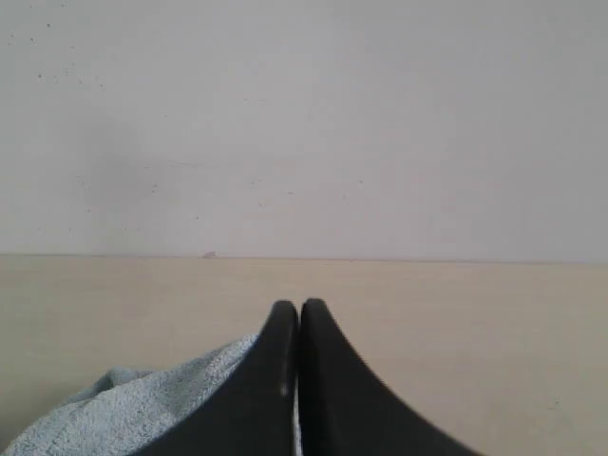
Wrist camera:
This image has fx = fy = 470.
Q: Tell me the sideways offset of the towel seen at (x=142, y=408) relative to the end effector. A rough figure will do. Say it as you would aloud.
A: Left one hundred thirty-three millimetres.
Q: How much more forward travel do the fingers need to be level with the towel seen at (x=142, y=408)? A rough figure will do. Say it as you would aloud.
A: Two hundred eighteen millimetres.
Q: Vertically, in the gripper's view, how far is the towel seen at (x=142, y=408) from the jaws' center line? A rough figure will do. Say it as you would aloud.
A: Down two hundred thirty-one millimetres.
